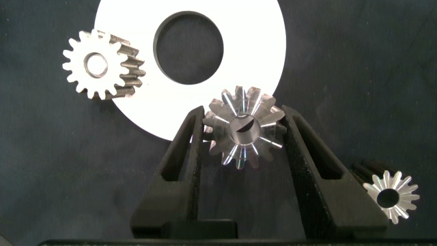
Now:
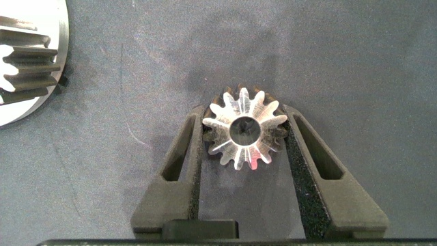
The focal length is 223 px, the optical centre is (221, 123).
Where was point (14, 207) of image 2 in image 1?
hidden
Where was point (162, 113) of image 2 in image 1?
hidden
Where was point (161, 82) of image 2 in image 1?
hidden
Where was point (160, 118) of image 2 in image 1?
hidden
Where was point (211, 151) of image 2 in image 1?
on the gripper
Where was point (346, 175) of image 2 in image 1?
on the gripper
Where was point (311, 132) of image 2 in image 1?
on the gripper
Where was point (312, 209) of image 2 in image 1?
on the gripper
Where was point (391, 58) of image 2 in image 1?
out of view
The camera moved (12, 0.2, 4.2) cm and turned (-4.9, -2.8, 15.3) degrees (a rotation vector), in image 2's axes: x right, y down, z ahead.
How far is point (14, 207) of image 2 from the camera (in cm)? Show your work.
Match in image 1: hidden, so can't triangulate
Depth by eye ≈ 15.5 cm
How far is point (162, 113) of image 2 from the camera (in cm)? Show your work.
Match in image 1: hidden, so can't triangulate
Depth by eye ≈ 13.3 cm
